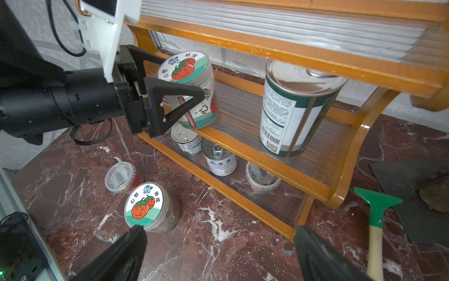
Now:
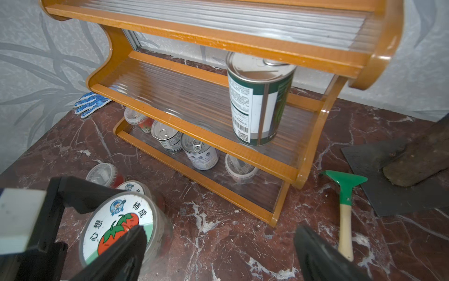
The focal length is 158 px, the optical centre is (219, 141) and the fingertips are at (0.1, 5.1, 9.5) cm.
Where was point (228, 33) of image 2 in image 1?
[271, 40]
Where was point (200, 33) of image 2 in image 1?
[240, 39]
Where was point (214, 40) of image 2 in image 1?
[257, 47]
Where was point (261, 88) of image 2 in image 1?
[306, 101]
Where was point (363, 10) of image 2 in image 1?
[429, 19]
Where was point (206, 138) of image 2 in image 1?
[231, 146]
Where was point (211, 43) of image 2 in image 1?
[254, 50]
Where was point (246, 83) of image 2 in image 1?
[289, 95]
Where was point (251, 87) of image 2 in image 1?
[294, 99]
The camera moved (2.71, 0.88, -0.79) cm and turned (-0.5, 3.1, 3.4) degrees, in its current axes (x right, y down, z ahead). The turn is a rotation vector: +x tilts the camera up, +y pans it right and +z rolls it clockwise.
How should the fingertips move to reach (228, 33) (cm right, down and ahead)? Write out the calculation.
Same point in image 1: (271, 40)
Lens distortion: small
With the camera's turn undone = (271, 40) rotated by (0.5, -3.1, -3.4) degrees = (256, 37)
Shift in x = 256 − 228 = 28 px
Pixels from centre = 256 − 219 = 37 px
Depth = (focal length × move right − pixels from centre × move ahead) / shift = (158 × 2.71 − 37 × (-0.79)) / 28 = (428.18 − (-29.23)) / 28 = 457.41 / 28 = 16.3 cm
Right of the camera ≈ 0.9 cm
Down from the camera ≈ -10.5 cm
Offset = (right, down, depth) − fingertips = (0.9, -10.5, 16.3) − (0.1, 5.1, 9.5) = (0.8, -15.6, 6.8) cm
Would closing now pinch that exact spot? no
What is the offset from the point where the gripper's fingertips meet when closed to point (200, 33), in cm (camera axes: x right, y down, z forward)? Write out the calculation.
Same point in image 1: (240, 39)
Lens distortion: small
With the camera's turn undone = (240, 39) rotated by (0.5, -3.1, -3.4) degrees = (225, 37)
Shift in x = 225 − 200 = 25 px
Pixels from centre = 225 − 219 = 6 px
Depth = (focal length × move right − pixels from centre × move ahead) / shift = (158 × 2.71 − 6 × (-0.79)) / 25 = (428.18 − (-4.74)) / 25 = 432.92 / 25 = 17.3 cm
Right of the camera ≈ -2.1 cm
Down from the camera ≈ -11.1 cm
Offset = (right, down, depth) − fingertips = (-2.1, -11.1, 17.3) − (0.1, 5.1, 9.5) = (-2.2, -16.2, 7.8) cm
Would closing now pinch that exact spot? no
